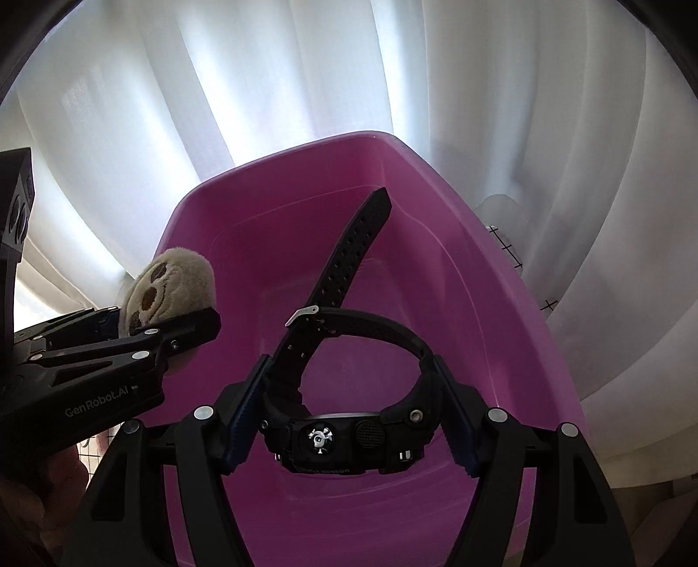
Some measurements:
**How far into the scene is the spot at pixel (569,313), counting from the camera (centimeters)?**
21.8 cm

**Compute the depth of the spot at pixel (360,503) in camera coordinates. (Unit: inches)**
8.7 in

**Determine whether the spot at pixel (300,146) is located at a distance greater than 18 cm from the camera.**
Yes

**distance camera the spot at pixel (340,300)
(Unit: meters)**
0.132 m

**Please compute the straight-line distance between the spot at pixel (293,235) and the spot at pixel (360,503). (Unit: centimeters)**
32.9 cm

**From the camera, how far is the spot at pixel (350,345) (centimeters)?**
33.0 cm

